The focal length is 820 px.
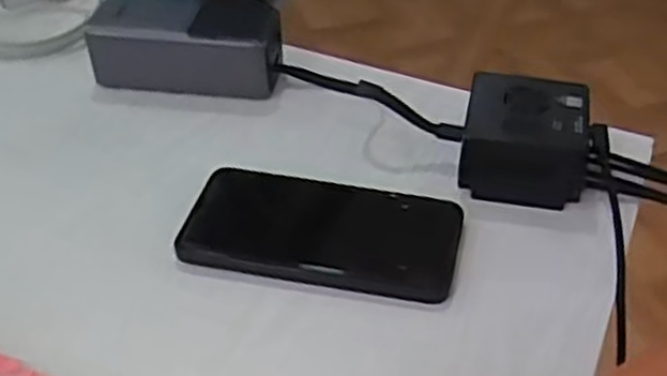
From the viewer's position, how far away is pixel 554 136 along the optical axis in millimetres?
487

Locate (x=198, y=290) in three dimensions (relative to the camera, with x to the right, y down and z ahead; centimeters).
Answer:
(-7.5, 5.7, 48.2)

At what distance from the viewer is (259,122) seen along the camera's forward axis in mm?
582

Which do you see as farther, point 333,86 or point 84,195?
point 333,86

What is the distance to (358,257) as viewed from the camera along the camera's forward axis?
47.9 cm

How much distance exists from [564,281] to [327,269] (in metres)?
0.14

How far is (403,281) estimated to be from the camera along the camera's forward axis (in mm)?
464

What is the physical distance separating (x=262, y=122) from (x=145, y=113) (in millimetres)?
82

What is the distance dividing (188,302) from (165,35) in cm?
19.9

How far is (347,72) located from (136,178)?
175mm

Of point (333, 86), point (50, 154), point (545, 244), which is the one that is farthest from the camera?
point (333, 86)

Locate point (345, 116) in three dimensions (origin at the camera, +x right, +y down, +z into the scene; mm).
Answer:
(9, -53, 604)

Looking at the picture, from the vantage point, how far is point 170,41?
1.903 feet

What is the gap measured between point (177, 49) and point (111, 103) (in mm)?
62

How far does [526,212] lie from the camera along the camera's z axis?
0.51m

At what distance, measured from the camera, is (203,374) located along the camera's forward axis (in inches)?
17.22

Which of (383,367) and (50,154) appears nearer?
(383,367)

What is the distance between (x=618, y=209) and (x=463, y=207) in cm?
10.0

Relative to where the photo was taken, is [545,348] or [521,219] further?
[521,219]

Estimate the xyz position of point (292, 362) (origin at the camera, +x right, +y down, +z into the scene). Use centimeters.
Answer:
(-2.0, 8.8, 43.2)

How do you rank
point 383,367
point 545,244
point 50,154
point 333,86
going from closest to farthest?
point 383,367
point 545,244
point 50,154
point 333,86

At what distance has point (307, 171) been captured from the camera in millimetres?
530

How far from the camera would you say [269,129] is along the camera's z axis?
57.5cm
